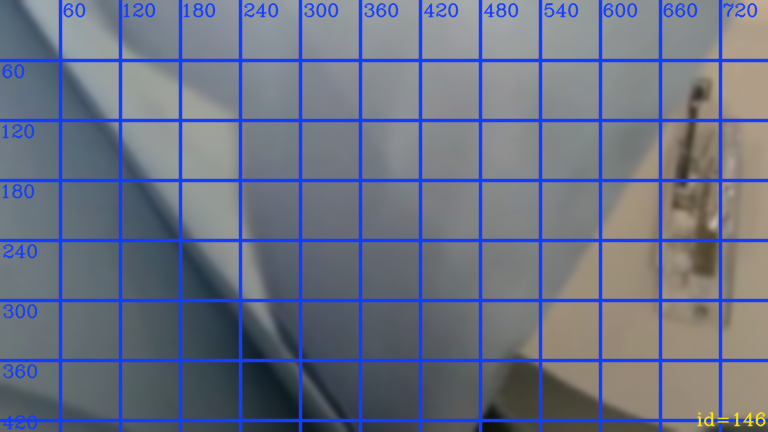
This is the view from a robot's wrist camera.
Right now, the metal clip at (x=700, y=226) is 25.9 cm from the gripper tips.
